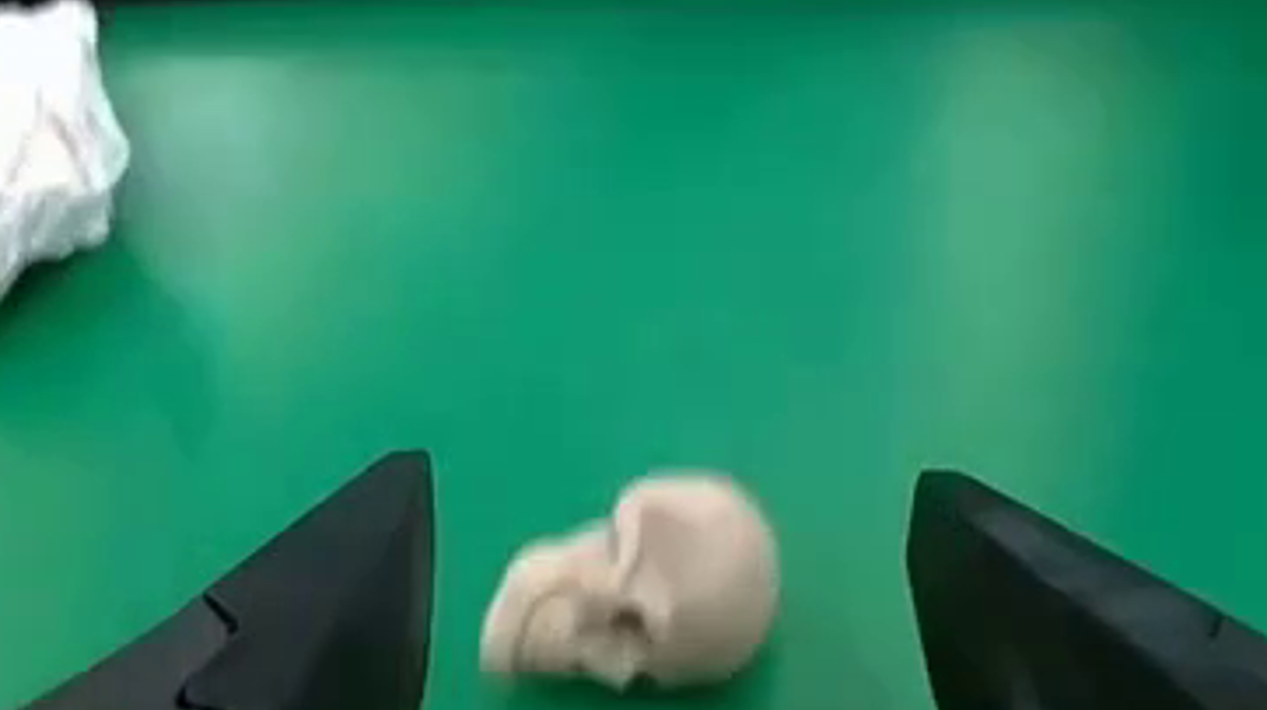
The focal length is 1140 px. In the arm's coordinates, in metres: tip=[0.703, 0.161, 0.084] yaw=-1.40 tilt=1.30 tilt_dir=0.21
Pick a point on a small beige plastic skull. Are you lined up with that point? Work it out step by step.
Small beige plastic skull: at (638, 582)
Where the gripper would land if lowered vertically: (698, 671)
Gap right in the picture ≈ -0.006 m
Gap up in the picture ≈ 0.006 m
Picture right, in the arm's axes = (cos(yaw), sin(yaw)) = (cos(-1.40), sin(-1.40)) = (0.170, -0.985)
Picture up, in the arm's axes = (-sin(yaw), cos(yaw)) = (0.985, 0.170)
Move = gap right · picture right + gap up · picture up = -0.006 · (0.170, -0.985) + 0.006 · (0.985, 0.170) = (0.005, 0.007) m
Goal = tip + move = (0.703, 0.161) + (0.005, 0.007) = (0.708, 0.168) m
Length of the move = √(0.005² + 0.007²) = 0.009 m
Lined up (within 0.02 m)? 0.009 < 0.02, so yes
